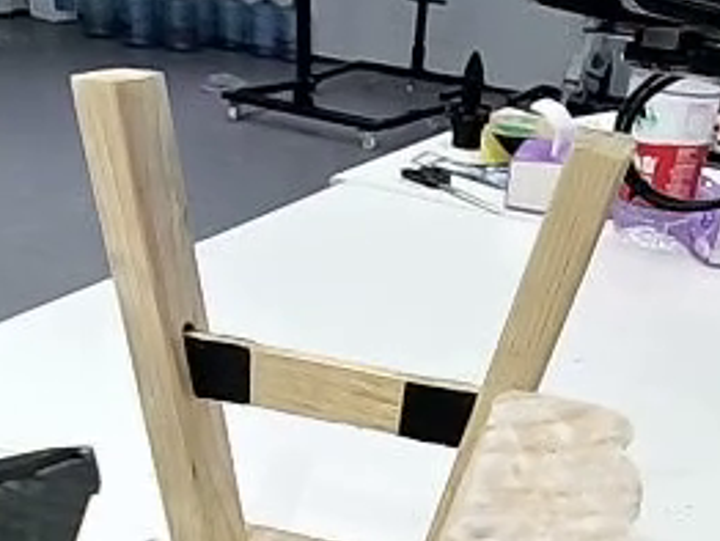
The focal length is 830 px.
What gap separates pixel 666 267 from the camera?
863 mm

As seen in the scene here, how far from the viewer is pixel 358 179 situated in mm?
1046

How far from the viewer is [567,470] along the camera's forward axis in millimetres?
91

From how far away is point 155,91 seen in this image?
250mm

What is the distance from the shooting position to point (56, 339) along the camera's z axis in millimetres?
612

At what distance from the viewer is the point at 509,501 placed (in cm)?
8.9

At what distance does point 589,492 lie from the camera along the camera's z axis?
88mm

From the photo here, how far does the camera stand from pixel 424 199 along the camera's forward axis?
3.288 ft

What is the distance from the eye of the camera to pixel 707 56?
37.2cm
